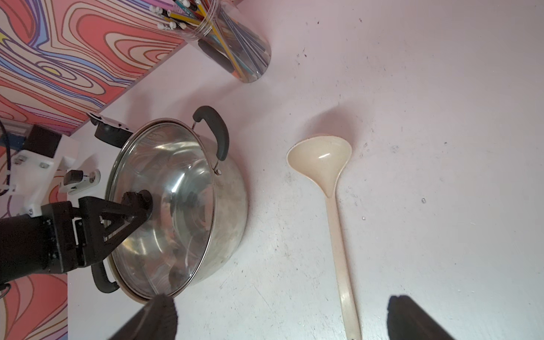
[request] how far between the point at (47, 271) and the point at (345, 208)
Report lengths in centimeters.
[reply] 35.9 centimeters
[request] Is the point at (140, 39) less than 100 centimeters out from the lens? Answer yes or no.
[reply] Yes
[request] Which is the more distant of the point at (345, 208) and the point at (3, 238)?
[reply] The point at (345, 208)
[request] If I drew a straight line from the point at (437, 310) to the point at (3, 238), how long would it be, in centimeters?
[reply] 46.6 centimeters
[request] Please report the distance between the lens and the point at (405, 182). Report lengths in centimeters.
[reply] 32.7 centimeters
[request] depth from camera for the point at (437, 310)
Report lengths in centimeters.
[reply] 29.1 centimeters
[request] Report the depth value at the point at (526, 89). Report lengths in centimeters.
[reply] 27.3 centimeters
